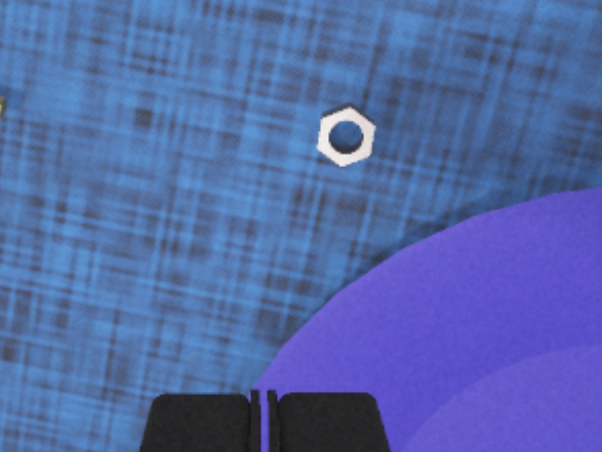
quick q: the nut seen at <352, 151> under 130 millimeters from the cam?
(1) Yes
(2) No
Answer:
2
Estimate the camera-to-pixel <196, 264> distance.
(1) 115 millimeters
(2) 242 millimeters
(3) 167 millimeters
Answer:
2
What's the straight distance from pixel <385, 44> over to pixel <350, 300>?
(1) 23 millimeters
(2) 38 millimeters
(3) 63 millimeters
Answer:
3
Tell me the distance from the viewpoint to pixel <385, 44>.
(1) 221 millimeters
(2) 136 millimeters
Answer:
1
